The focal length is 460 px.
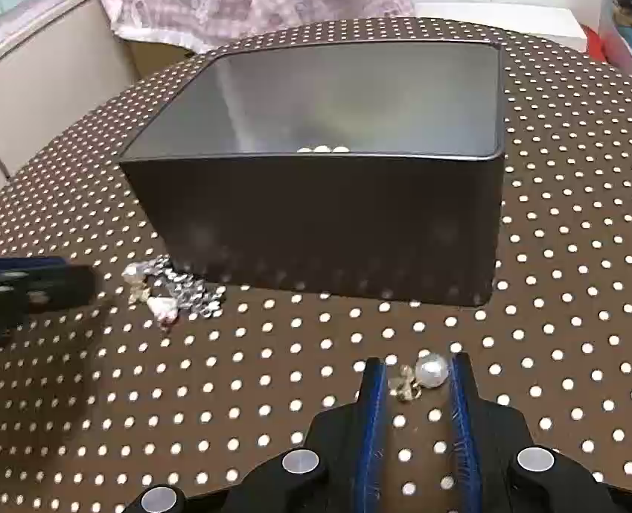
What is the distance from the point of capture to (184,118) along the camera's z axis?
180 mm

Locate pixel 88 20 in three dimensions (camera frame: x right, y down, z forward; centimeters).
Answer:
(-55.4, -52.9, 87.2)

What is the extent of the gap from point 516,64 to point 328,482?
0.326 meters

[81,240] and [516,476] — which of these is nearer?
[516,476]

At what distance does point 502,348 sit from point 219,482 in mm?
112

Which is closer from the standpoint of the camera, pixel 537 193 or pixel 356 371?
pixel 356 371

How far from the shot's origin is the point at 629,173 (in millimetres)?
198

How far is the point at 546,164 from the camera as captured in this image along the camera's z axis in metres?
0.216

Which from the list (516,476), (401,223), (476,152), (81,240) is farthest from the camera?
(81,240)

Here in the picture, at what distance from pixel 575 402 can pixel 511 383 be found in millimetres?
24

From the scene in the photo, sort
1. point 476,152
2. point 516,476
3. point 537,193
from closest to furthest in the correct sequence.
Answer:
point 516,476 → point 476,152 → point 537,193

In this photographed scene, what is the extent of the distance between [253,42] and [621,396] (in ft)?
1.426

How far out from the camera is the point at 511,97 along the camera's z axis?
10.58 inches

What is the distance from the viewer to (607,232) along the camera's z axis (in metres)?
0.177

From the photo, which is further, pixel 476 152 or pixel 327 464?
pixel 476 152

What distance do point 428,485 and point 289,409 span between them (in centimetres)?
5.5

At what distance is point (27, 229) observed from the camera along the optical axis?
289 millimetres

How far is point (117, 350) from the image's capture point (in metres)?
0.196

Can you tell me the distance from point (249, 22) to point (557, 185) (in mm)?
793

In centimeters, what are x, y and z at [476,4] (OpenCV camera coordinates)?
(49.4, -84.7, 130.2)

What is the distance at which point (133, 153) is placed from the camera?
6.68 inches

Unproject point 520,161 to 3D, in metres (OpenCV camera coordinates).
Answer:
(0.106, -0.051, 0.222)

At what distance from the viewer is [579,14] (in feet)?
4.009
